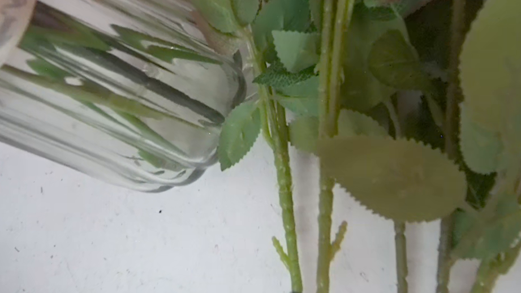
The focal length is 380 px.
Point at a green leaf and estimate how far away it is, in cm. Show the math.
Pixel: (404, 180)
Opposite edges: (385, 217), (396, 140)
Span in the image = sqrt((396 - 385)^2 + (217 - 140)^2) = 78 px
Real span: about 2.9 cm
Depth = focal length * real span / span in the image = 380 * 2.9 / 78 = 14.1 cm
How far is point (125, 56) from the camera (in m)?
0.150
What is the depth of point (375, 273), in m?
0.175
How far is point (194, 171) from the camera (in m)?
0.205
